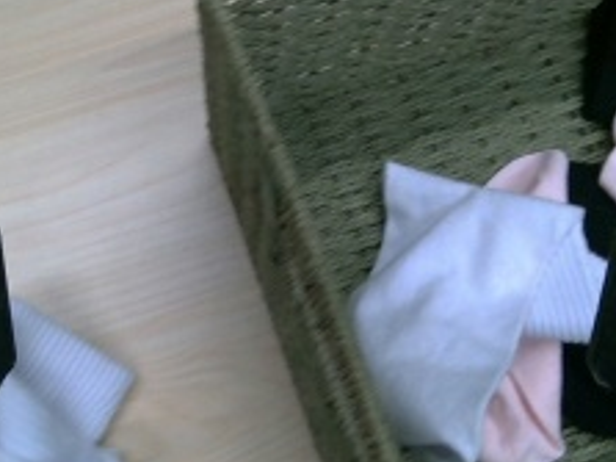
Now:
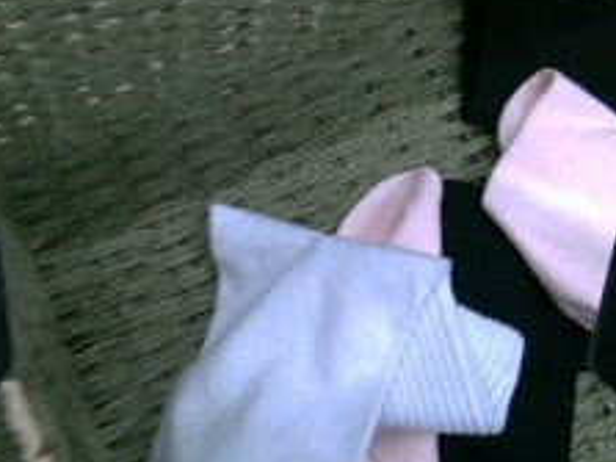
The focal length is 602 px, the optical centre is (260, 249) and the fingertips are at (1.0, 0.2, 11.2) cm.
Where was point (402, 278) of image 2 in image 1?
[545, 220]
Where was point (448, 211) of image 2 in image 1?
[573, 183]
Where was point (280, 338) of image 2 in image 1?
[444, 260]
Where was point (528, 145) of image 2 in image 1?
out of view
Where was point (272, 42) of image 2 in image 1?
[437, 44]
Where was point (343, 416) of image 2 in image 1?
[498, 315]
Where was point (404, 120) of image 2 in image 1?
[534, 113]
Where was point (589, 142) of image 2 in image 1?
out of view
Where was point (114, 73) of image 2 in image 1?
[330, 53]
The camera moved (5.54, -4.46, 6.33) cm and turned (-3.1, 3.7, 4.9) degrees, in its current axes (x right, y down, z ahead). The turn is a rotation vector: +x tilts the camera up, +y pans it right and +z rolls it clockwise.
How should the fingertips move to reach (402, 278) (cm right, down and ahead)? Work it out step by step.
In image 1: (545, 220)
Lens distortion: small
With the camera's turn undone = (545, 220) rotated by (3.1, -3.7, -4.9) degrees = (495, 166)
Parallax in y = 166 - 278 = -112 px
Pixels from centre = 166 - 249 = -83 px
Depth = (focal length × move down - pixels from centre × move ahead) / parallax = (602 × (-4.46) - (-83) × 6.33) / (-112) = (-2684.92 - (-525.39)) / (-112) = -2159.53 / (-112) = 19.3 cm
Right of the camera = (x - centre x) × depth / focal length = (402 - 260) × 19.3 / 602 = 4.6 cm
Down from the camera = (y - centre y) × depth / focal length = (278 - 249) × 19.3 / 602 = 0.9 cm
From the fingertips = (right, down, depth) - fingertips = (4.6, 0.9, 19.3) - (1.0, 0.2, 11.2) = (3.6, 0.7, 8.1) cm
Between the fingers? no
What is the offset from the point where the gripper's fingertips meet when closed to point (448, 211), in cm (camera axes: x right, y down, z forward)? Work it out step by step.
In image 1: (573, 183)
Lens distortion: small
With the camera's turn undone = (573, 183) rotated by (3.1, -3.7, -4.9) degrees = (520, 128)
Parallax in y = 128 - 211 = -83 px
Pixels from centre = 128 - 249 = -121 px
Depth = (focal length × move down - pixels from centre × move ahead) / parallax = (602 × (-4.46) - (-121) × 6.33) / (-83) = (-2684.92 - (-765.93)) / (-83) = -1918.99 / (-83) = 23.1 cm
Right of the camera = (x - centre x) × depth / focal length = (448 - 260) × 23.1 / 602 = 7.2 cm
Down from the camera = (y - centre y) × depth / focal length = (211 - 249) × 23.1 / 602 = -1.5 cm
From the fingertips = (right, down, depth) - fingertips = (7.2, -1.5, 23.1) - (1.0, 0.2, 11.2) = (6.2, -1.7, 11.9) cm
Between the fingers? no
